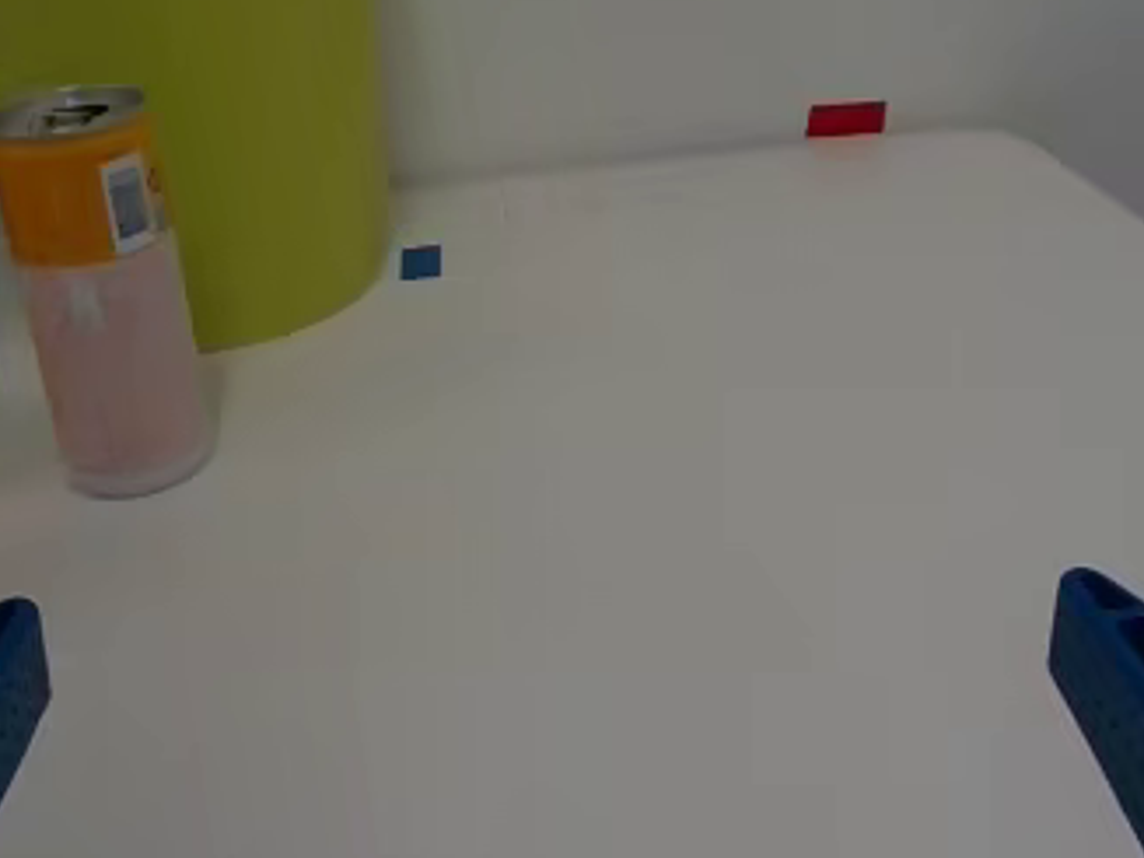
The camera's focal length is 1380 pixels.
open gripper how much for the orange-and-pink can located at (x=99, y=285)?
About 50 millimetres.
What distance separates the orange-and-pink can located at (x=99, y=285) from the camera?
About 440 millimetres.
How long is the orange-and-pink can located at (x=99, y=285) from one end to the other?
About 141 millimetres.
